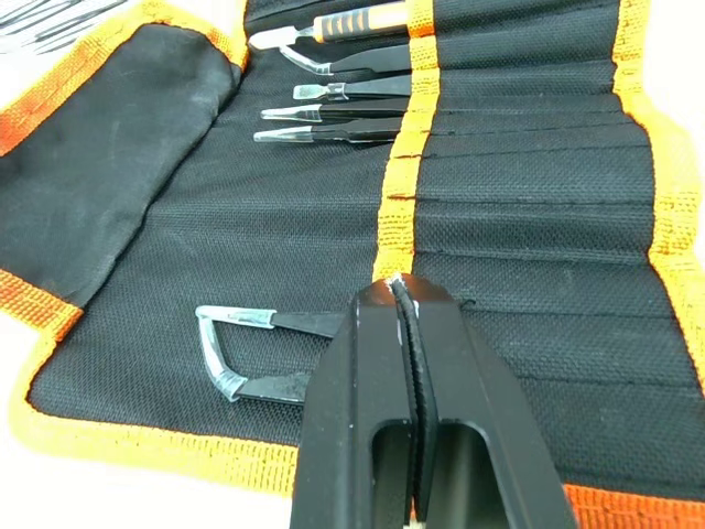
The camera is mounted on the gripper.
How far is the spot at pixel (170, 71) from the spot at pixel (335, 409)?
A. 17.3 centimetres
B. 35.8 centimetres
A. 17.3 centimetres
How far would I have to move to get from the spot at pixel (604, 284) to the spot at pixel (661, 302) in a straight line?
1.2 centimetres.
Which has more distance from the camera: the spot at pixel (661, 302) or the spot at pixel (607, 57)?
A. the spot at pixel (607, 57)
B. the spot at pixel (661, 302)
A. the spot at pixel (607, 57)
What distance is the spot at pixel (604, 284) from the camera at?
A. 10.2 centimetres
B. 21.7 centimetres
A. 10.2 centimetres
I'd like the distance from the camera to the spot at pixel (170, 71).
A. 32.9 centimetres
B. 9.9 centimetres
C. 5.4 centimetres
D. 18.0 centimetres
D. 18.0 centimetres
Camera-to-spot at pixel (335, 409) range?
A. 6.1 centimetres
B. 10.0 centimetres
A. 6.1 centimetres
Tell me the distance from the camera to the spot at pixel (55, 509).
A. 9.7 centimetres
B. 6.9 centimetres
A. 9.7 centimetres
